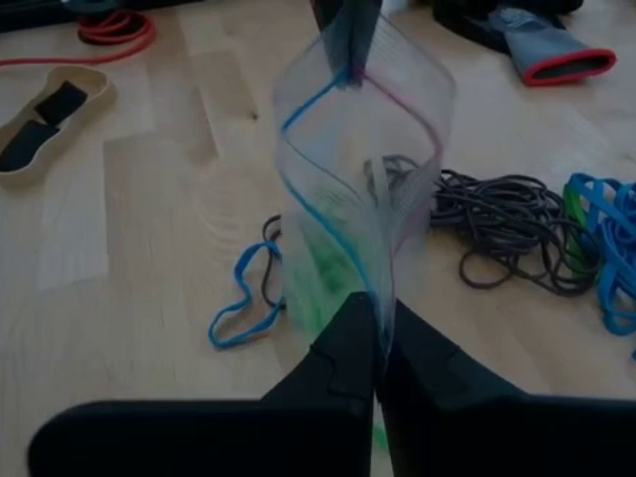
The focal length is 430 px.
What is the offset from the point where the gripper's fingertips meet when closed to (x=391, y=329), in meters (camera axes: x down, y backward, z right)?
(-0.002, 0.027, 0.001)

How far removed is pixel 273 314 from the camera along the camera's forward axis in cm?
24.8

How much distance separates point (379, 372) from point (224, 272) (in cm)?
20.0

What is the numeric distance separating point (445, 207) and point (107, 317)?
0.221 metres

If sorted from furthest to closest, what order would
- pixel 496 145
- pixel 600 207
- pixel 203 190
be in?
1. pixel 496 145
2. pixel 203 190
3. pixel 600 207

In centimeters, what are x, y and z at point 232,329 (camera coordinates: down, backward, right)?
(5.2, -24.6, -4.8)

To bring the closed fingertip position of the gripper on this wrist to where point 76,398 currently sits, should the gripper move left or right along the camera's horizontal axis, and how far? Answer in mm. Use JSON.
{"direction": "left", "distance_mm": 138}

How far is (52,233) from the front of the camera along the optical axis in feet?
0.963

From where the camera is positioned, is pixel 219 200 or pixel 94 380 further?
pixel 219 200

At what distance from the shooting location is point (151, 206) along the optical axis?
0.307 meters

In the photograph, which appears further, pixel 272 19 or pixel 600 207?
pixel 272 19

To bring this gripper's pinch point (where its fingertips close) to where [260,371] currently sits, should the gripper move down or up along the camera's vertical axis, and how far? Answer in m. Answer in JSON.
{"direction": "down", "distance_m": 0.052}

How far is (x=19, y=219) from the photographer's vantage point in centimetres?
30.2

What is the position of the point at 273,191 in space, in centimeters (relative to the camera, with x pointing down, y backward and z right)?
(-3.4, -31.3, -3.2)

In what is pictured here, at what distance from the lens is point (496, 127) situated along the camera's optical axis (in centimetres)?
35.3

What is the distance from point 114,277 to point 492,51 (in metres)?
0.404

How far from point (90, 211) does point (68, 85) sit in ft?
0.467

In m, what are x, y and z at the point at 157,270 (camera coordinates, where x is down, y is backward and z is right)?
(0.020, -0.272, -0.101)

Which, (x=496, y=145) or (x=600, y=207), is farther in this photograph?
(x=496, y=145)

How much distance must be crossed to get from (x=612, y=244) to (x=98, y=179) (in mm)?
352

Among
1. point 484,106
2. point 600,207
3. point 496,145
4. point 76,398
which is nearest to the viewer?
point 76,398

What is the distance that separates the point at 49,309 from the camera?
25.7cm

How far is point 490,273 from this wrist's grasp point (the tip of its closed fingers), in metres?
0.183

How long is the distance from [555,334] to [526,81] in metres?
0.253

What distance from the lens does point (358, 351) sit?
7.3 cm

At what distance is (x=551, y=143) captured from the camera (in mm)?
340

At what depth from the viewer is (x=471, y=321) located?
0.245 meters
